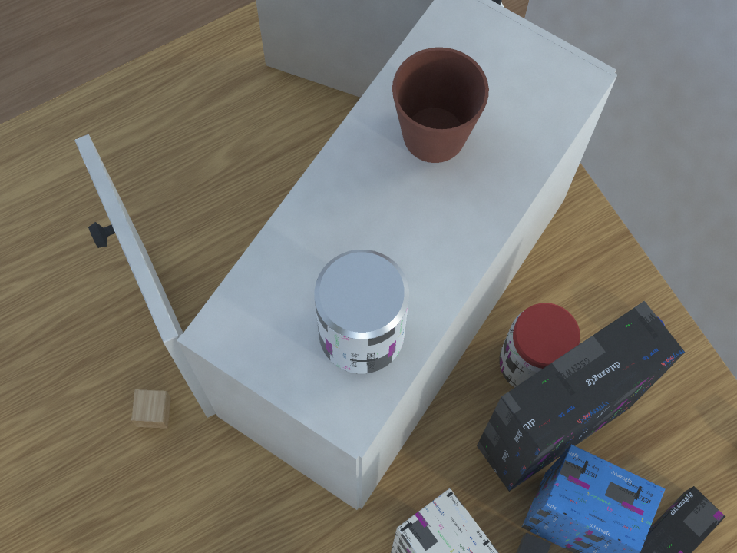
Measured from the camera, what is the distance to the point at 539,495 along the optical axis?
115.2 centimetres

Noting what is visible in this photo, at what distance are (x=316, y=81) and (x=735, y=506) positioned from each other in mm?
698

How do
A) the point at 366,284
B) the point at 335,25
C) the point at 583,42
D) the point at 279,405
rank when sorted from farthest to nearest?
the point at 583,42
the point at 335,25
the point at 279,405
the point at 366,284

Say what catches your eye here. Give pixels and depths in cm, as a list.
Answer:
- cup [438,101]: 101.9 cm

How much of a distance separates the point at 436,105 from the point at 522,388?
0.273m

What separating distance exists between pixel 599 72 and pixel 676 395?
40.2 centimetres

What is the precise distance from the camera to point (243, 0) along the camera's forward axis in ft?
7.829

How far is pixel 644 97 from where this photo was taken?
5.474ft

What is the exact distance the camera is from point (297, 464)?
1.165 meters

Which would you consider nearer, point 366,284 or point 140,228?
point 366,284

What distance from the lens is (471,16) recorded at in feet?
3.498

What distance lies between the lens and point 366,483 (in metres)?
1.080

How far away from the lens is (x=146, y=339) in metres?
1.257

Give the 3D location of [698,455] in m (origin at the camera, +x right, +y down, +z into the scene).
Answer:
(0.366, 0.197, 1.216)

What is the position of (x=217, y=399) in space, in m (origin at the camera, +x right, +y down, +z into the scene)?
(-0.152, 0.123, 1.107)

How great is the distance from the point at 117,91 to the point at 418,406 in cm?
57.1

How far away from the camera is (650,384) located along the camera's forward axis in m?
1.108

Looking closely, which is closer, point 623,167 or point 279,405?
point 279,405
